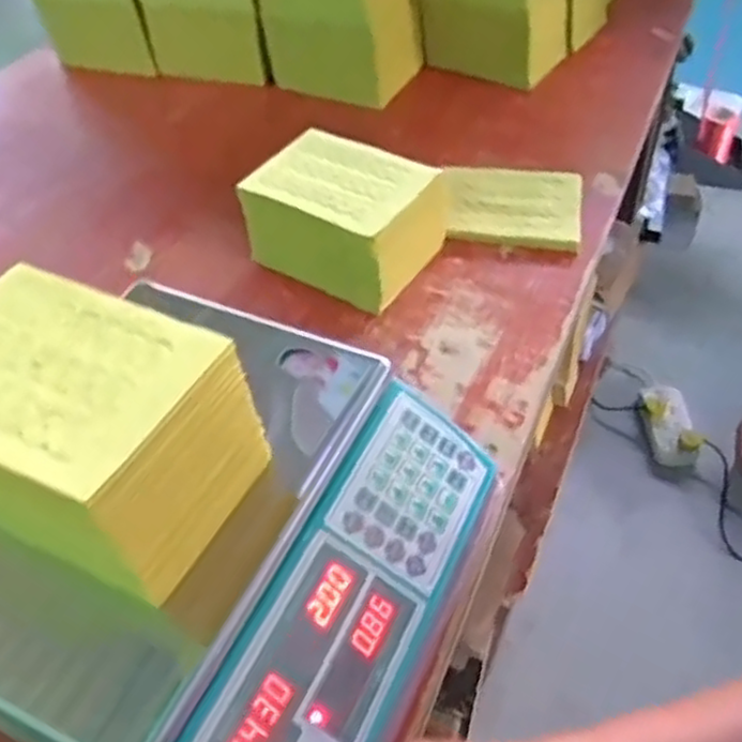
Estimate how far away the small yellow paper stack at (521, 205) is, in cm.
82.7
